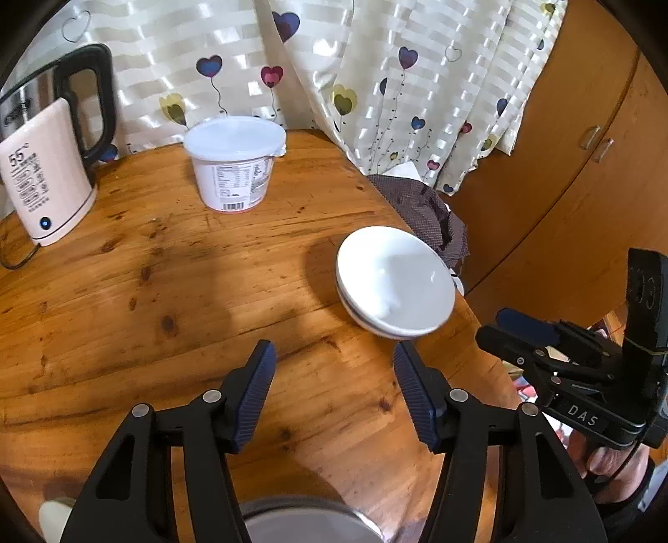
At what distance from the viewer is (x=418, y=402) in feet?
0.270

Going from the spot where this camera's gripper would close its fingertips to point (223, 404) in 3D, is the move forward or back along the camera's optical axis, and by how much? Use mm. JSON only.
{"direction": "back", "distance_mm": 58}

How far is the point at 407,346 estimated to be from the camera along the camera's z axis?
10.9cm

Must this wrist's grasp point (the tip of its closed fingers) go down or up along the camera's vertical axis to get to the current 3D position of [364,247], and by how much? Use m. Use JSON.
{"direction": "up", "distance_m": 0.065}

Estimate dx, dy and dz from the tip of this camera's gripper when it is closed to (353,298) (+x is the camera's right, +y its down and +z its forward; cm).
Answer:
(1.6, -2.1, 5.7)

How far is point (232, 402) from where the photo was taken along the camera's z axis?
0.242 feet

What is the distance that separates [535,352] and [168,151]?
538 millimetres

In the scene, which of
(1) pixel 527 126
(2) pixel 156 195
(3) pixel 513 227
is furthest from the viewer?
(3) pixel 513 227

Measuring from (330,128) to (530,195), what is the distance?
68.1cm

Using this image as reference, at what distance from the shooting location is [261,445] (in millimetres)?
164

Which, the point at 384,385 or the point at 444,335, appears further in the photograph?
the point at 444,335

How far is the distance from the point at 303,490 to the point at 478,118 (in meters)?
0.888

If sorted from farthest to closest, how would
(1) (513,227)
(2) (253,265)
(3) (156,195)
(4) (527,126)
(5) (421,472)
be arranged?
(1) (513,227)
(4) (527,126)
(3) (156,195)
(2) (253,265)
(5) (421,472)

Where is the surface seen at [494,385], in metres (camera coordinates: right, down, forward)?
(0.194, 0.126, 0.242)

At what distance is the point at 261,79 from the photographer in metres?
0.363

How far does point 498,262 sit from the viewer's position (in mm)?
806

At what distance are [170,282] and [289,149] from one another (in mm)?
311

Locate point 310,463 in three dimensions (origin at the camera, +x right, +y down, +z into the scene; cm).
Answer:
(-1.7, 14.5, 16.5)

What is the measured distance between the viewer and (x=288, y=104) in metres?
0.434

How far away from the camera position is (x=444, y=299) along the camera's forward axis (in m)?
0.218

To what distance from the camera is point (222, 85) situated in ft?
1.104

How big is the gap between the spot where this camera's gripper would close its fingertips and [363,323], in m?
0.070

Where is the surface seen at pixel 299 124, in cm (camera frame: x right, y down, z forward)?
(-7.1, -34.0, 48.3)

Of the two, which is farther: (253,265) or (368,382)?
(253,265)

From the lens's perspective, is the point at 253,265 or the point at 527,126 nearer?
the point at 253,265

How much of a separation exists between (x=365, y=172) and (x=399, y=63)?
1.074 ft

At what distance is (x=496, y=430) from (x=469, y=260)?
1.007 metres
